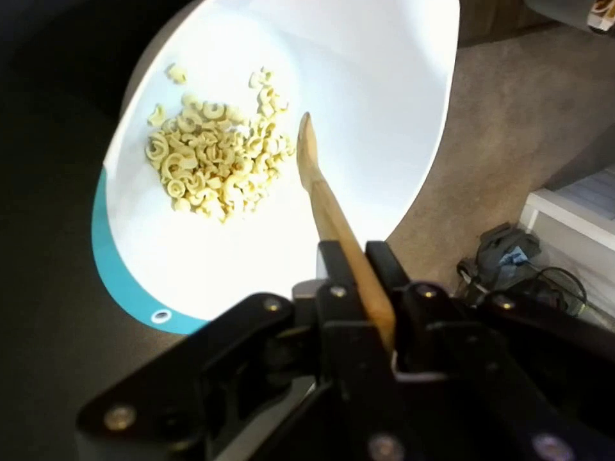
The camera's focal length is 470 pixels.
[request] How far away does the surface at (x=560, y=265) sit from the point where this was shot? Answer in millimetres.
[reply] The camera is 2414 millimetres from the surface at (x=560, y=265).
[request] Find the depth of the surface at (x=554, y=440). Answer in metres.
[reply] 0.073 metres or so.
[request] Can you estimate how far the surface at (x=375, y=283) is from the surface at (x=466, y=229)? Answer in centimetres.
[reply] Roughly 228.2 centimetres in a straight line.
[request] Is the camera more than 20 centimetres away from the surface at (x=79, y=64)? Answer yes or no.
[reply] yes
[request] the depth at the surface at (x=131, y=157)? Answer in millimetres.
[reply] Around 390 millimetres.
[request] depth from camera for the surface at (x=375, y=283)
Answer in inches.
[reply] Looks like 5.7 inches.
